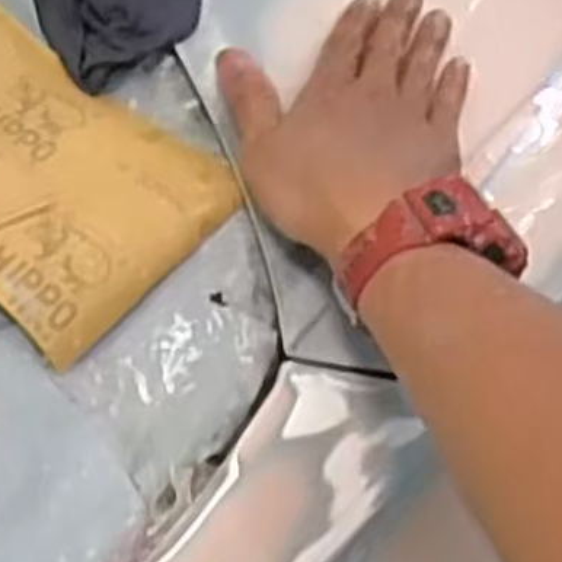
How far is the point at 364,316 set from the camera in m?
0.470

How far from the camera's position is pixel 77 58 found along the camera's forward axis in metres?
0.589

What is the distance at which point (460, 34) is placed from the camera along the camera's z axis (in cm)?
63.7

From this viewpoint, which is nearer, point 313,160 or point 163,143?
point 313,160

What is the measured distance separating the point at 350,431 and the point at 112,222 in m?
0.150

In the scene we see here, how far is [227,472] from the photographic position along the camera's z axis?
0.481 m

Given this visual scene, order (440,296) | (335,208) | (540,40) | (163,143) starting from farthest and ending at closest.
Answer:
(540,40)
(163,143)
(335,208)
(440,296)

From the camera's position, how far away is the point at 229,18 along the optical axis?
1.969 ft

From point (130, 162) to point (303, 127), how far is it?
91 millimetres

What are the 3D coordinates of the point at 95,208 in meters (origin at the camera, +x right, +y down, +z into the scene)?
(-0.090, -0.035, 0.534)

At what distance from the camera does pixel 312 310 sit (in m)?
0.526

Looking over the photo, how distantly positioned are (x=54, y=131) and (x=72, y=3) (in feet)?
0.249

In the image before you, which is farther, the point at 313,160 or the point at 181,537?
the point at 313,160

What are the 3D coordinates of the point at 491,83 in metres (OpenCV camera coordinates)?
(0.117, -0.111, 0.633)

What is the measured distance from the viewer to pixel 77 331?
0.509 m

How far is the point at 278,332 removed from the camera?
0.524 metres

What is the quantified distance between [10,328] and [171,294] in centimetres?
7.9

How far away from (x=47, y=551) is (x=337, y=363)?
155 mm

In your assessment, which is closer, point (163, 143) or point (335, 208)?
point (335, 208)

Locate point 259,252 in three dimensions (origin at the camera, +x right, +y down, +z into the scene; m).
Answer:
(-0.011, -0.014, 0.546)

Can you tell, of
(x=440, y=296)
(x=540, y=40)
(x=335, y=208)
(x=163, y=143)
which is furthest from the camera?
(x=540, y=40)

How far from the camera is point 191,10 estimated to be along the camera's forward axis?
587mm

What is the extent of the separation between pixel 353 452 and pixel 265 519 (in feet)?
0.178
